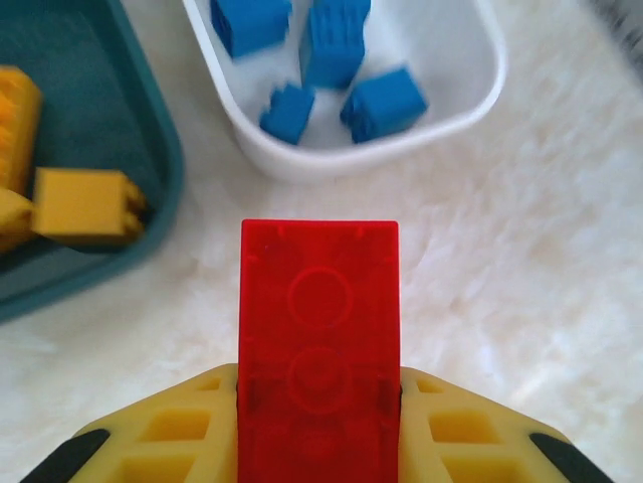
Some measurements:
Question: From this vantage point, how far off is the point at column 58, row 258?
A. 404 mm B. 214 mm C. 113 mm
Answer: B

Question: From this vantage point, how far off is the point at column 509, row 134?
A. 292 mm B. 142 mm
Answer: A

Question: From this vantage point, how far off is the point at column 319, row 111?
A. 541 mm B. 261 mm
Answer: B

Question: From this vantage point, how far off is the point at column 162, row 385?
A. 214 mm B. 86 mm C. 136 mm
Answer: A

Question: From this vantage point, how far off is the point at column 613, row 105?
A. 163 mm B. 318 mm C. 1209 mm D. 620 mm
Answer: B

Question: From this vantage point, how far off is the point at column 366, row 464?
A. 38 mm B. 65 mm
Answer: B

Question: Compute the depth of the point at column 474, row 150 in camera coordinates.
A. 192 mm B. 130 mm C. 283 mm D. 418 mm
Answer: C

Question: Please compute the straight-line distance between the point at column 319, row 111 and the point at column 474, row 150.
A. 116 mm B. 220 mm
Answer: A

